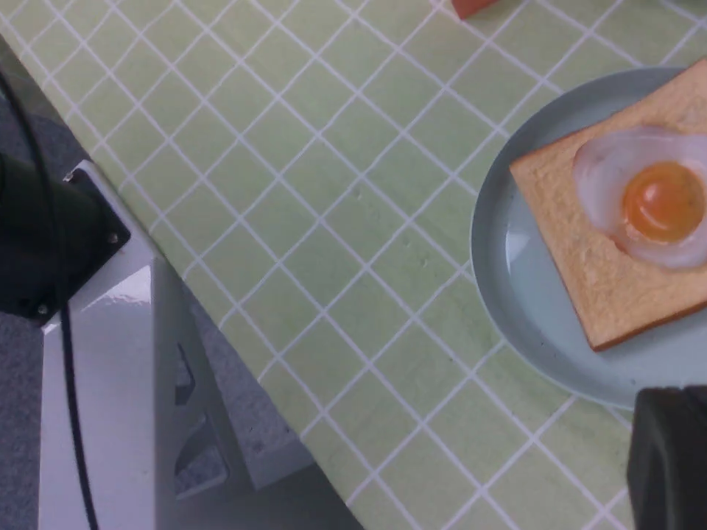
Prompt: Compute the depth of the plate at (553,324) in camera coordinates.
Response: approximately 35.6cm

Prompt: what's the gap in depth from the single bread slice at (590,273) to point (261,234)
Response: approximately 12.1cm

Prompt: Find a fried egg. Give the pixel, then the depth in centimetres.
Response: (663,199), 31.7cm

